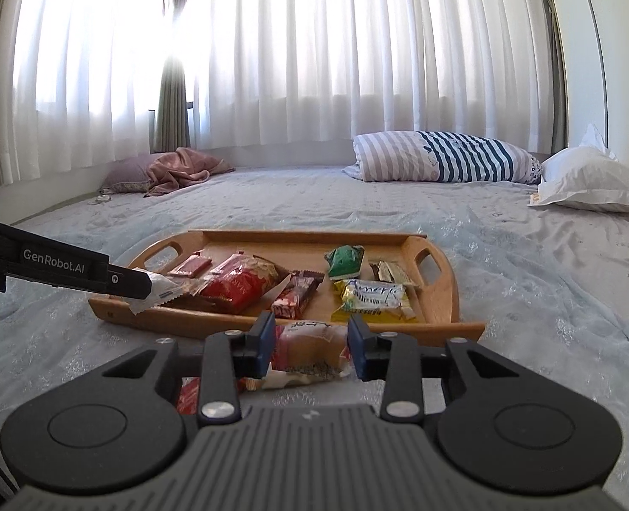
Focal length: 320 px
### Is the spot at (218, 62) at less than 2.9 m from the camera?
Yes.

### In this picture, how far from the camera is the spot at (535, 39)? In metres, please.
1.202

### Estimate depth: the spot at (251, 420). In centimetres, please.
5.4

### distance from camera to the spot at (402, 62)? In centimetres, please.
143.4

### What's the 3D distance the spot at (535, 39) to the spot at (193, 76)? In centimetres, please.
210.4

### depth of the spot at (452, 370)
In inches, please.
3.0

